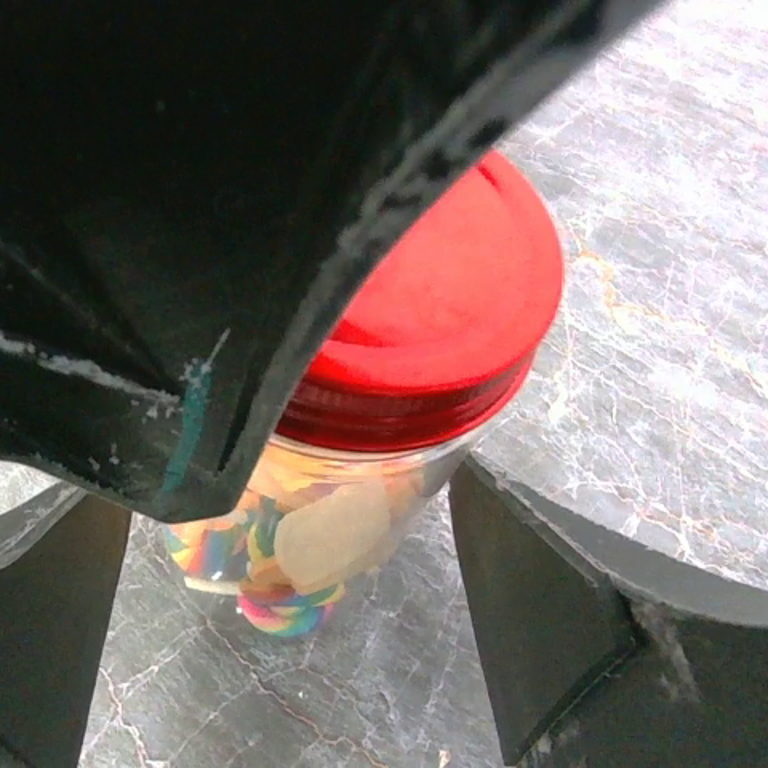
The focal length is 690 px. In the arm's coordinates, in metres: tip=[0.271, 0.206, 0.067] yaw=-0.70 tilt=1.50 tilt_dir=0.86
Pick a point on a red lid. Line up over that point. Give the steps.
Red lid: pixel (424, 359)
Going straight down, the gripper lands at: (258, 563)
Offset right in the image ≈ 0.009 m
Offset up in the image ≈ -0.016 m (measured in the arm's xy plane; from this camera angle, the point appears above the landing spot)
Image right, in the arm's axes = (cos(yaw), sin(yaw)) = (cos(-0.70), sin(-0.70)) = (0.765, -0.644)
Image up, in the arm's axes = (-sin(yaw), cos(yaw)) = (0.644, 0.765)
Move = offset right × image right + offset up × image up = 0.009 × (0.765, -0.644) + (-0.016) × (0.644, 0.765) = (-0.003, -0.018) m
Target = tip + move = (0.271, 0.206) + (-0.003, -0.018) = (0.268, 0.188) m
Length of the move = √((-0.003)² + (-0.018)²) = 0.018 m
Lined up before the move (within 0.02 m)? 0.018 < 0.02, so yes
